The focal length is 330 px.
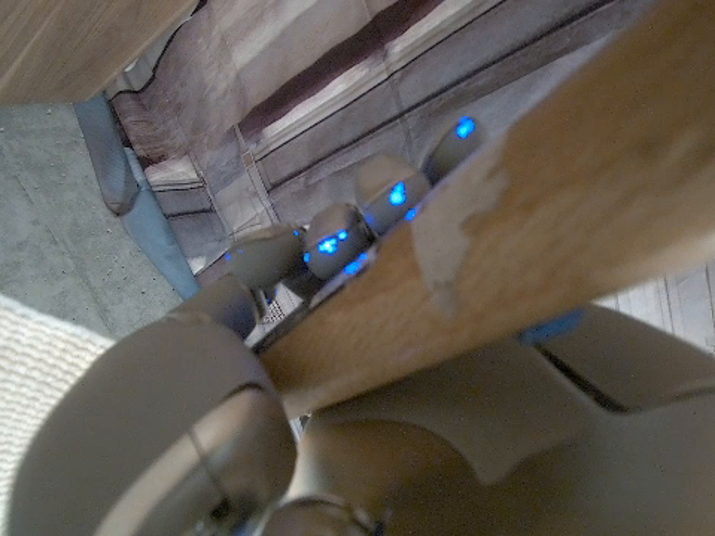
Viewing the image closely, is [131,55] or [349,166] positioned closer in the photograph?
[349,166]

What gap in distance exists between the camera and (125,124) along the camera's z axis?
709mm

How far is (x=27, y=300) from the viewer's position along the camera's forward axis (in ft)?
1.96

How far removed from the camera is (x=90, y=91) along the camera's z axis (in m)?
0.68

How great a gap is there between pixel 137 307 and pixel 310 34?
650mm

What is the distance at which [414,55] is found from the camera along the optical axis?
423 mm

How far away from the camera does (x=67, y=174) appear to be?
2.236 feet

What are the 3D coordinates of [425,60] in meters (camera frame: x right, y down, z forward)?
(0.084, -0.236, 0.417)

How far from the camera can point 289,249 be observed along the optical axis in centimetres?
8.8

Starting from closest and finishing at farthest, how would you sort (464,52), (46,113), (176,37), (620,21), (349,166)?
(620,21) → (464,52) → (349,166) → (176,37) → (46,113)

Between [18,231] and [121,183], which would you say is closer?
[18,231]

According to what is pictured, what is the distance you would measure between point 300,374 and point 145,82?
836 millimetres

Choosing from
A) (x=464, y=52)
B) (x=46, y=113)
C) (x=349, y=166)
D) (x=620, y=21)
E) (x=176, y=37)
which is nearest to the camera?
(x=620, y=21)

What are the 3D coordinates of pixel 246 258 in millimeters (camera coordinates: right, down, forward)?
(-29, -2, 86)

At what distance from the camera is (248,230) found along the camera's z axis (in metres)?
0.69

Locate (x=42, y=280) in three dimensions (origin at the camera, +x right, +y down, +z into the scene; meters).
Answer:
(-0.594, 0.022, 0.619)

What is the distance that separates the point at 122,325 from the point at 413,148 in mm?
704

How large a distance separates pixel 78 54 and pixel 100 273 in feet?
1.24

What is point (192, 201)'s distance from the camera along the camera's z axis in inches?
29.68

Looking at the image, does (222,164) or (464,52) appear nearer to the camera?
(464,52)

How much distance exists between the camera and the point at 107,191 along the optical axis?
72.9 centimetres

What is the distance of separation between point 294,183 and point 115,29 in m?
0.34

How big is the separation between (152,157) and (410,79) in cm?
59.2
